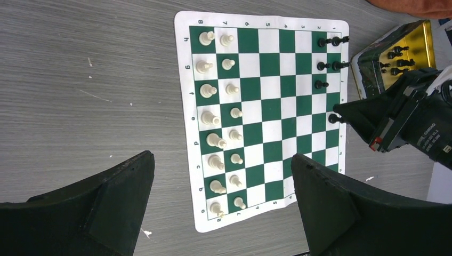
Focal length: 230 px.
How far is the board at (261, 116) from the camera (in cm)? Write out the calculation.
Physical span ≈ 33.3 cm
Edge pixels: (261, 16), (261, 213)
Span in pixels = 213 - 16 = 197 px
Depth = focal length × physical span / span in pixels = 230 × 33.3 / 197 = 38.9 cm
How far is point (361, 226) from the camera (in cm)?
7.3
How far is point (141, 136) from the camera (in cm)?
31.2
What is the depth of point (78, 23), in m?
0.264
